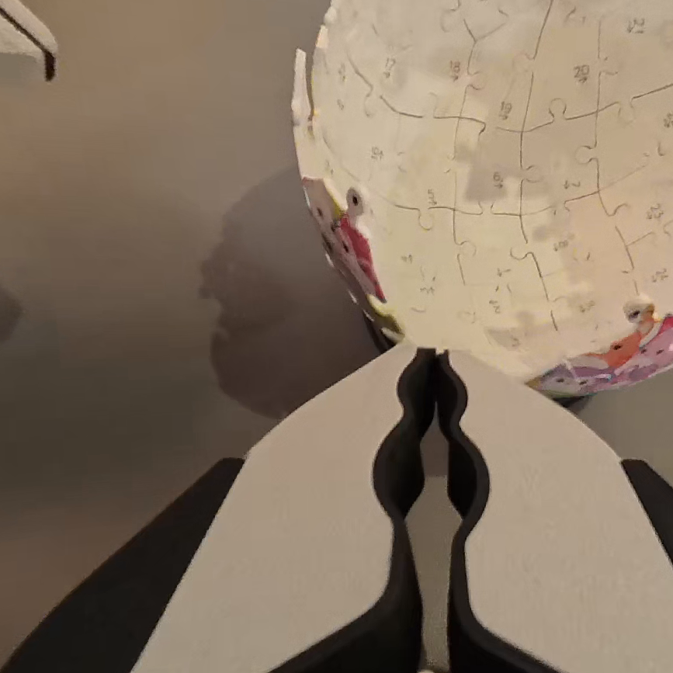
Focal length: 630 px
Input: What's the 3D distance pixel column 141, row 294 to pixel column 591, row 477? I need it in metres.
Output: Approximately 0.163 metres.
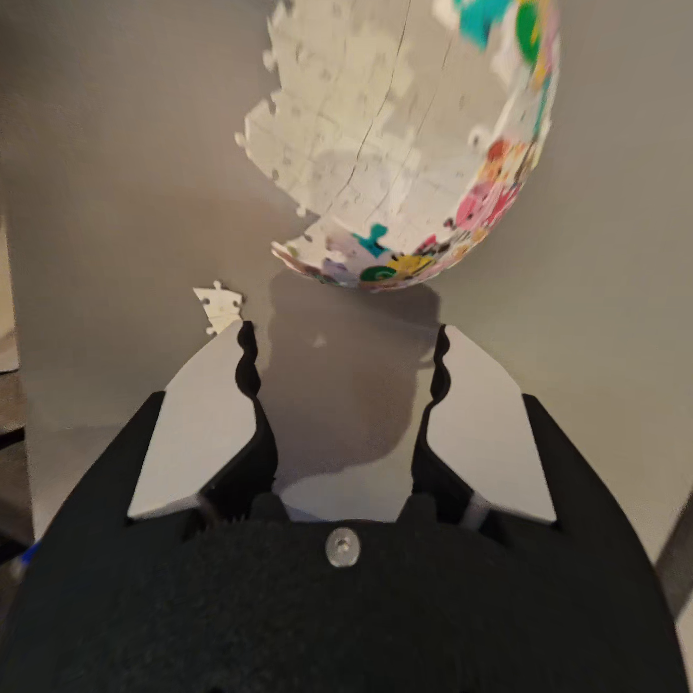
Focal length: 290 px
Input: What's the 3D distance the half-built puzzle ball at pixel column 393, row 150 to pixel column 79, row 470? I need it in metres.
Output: Approximately 0.431 metres.
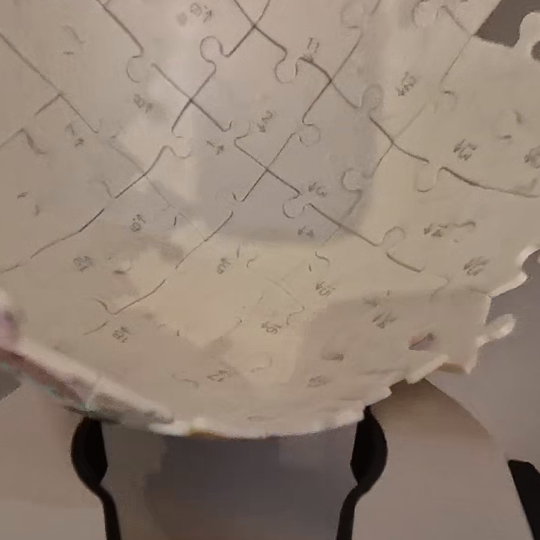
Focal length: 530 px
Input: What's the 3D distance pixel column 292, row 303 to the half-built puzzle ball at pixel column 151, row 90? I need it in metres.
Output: Approximately 0.064 metres.
